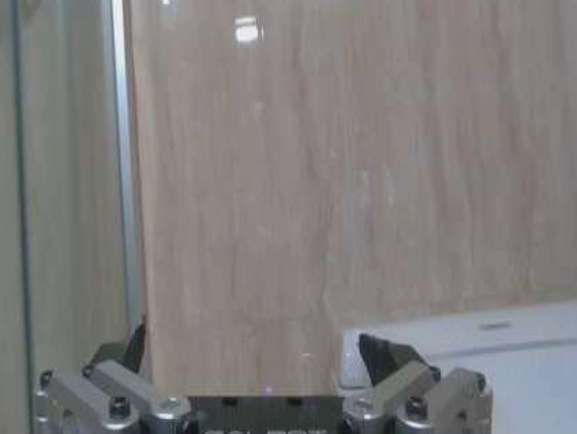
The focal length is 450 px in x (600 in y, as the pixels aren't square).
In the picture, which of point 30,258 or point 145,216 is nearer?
point 30,258

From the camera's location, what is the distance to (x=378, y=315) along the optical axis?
0.836 m

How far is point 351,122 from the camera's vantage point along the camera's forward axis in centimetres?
88.3

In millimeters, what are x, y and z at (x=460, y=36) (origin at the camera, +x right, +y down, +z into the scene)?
(333, -266, 906)

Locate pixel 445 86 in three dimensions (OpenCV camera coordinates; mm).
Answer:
(300, -189, 893)

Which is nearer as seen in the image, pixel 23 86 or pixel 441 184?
pixel 23 86

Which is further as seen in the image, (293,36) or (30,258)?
(293,36)

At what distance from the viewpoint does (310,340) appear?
0.823 m

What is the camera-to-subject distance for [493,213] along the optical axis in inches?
33.82

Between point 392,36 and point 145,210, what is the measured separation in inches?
21.88

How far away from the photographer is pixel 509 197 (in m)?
0.862

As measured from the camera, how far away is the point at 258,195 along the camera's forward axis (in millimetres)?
858

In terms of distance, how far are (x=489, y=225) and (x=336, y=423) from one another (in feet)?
2.657

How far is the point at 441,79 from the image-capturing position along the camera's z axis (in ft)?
2.938

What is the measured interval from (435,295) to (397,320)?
0.077m

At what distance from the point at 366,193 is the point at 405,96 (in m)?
0.166

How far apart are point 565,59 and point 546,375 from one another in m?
0.531

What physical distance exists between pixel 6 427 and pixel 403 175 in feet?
2.322

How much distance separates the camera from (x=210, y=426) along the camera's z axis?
0.404 feet

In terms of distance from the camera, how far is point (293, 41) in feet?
2.955

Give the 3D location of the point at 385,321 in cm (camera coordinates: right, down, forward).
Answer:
(17.2, 14.3, 82.9)
